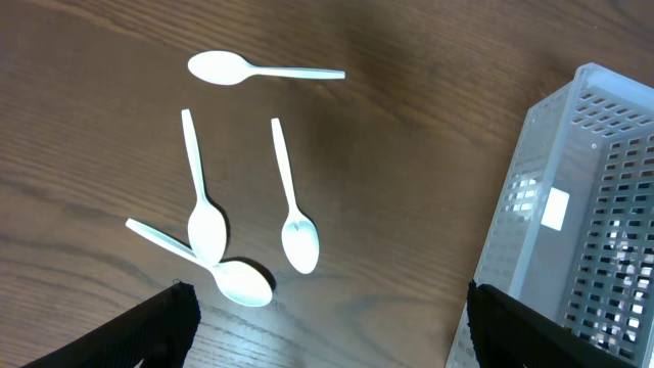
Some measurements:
How far away along the pointing direction is the white spoon handle at (187,121) from the gripper fingertips? [cm] Just the number.
Answer: 28.0
Give the horizontal offset in the image from the fingertips to the slim white plastic spoon at (241,282). [cm]
Answer: left: 9.0
Tell me if the white spoon handle at (187,121) is further right than the fingers. Yes or no?
Answer: No.
